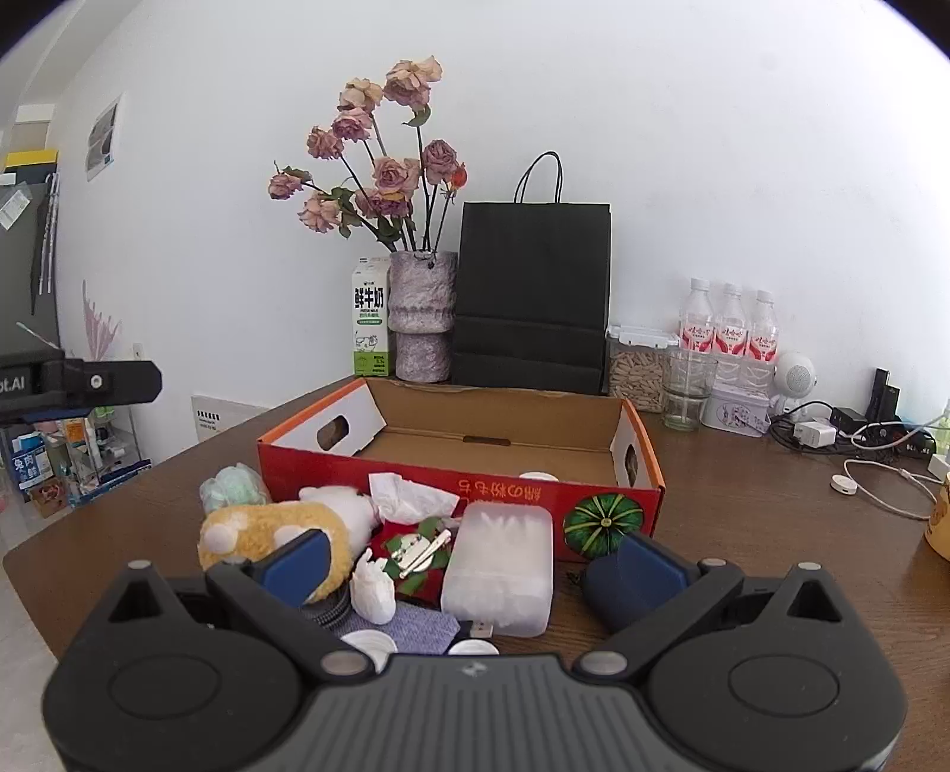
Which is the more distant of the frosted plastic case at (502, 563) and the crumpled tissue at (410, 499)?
crumpled tissue
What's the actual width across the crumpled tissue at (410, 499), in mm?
32
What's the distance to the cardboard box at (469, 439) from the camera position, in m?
0.552
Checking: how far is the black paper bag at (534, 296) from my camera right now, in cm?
68.4
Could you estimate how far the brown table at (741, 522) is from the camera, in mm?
372
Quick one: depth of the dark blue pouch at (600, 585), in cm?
26.5
